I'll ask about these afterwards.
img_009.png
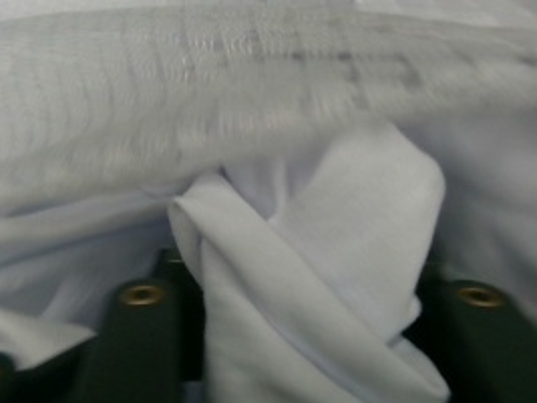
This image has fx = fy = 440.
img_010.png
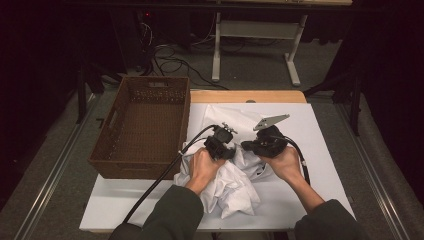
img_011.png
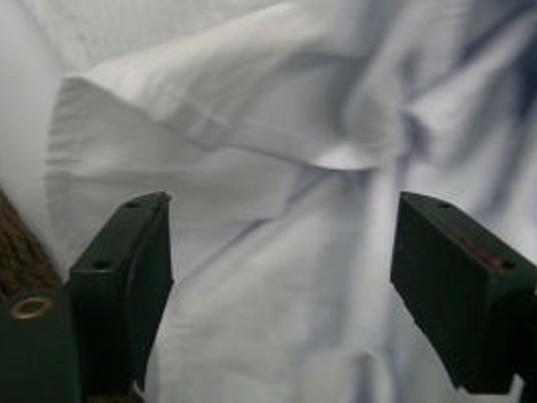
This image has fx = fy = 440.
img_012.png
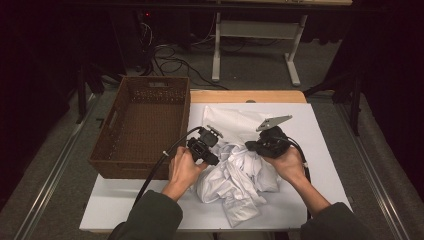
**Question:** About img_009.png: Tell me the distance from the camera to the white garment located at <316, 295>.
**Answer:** 0.075 m.

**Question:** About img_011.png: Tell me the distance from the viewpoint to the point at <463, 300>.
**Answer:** 0.071 m.

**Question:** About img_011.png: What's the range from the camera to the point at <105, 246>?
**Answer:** 0.071 m.

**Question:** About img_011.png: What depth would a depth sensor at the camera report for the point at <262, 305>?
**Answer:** 0.149 m.

